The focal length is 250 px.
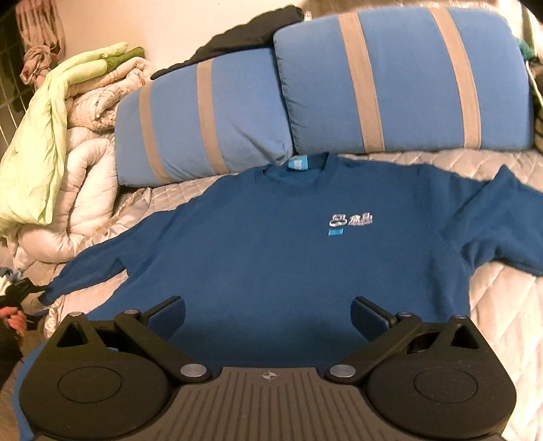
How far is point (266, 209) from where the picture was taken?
0.42 meters

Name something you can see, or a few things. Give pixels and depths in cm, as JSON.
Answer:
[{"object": "sweater", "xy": [288, 253], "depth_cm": 31.7}]

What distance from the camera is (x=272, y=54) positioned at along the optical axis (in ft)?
1.62

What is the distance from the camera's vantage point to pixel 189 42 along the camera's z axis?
744 millimetres

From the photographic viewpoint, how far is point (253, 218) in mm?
410

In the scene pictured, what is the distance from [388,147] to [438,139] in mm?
110

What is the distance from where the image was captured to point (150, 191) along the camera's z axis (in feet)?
2.32

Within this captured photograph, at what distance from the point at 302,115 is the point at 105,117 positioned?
0.67m

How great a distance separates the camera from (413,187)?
1.095 ft

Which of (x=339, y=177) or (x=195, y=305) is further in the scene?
(x=339, y=177)

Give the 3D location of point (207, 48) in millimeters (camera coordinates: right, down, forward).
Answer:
(-165, -500, 520)

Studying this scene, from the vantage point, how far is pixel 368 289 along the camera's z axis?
0.728 ft

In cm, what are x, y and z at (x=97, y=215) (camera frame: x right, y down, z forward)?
(-51.3, -6.6, 63.1)

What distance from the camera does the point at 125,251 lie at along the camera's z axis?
483mm

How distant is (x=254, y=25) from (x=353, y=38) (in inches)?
11.19

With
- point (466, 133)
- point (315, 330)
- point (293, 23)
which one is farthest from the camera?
point (293, 23)

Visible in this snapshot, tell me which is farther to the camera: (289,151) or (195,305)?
(289,151)

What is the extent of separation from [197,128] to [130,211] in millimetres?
304
